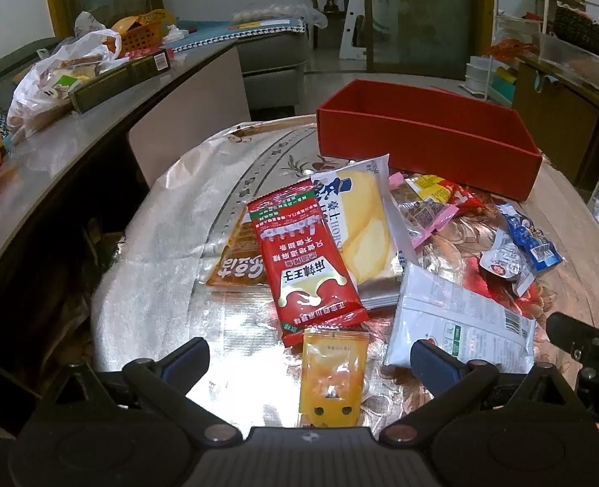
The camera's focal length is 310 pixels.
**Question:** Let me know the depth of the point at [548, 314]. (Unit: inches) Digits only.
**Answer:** 8.3

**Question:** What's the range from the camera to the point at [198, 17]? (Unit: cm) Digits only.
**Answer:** 245.3

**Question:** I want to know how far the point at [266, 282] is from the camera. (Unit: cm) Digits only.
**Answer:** 24.2

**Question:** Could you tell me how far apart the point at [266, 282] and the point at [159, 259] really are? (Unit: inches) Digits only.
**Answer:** 5.2

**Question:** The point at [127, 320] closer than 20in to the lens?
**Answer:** yes

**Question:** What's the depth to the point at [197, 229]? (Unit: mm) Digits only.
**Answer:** 321

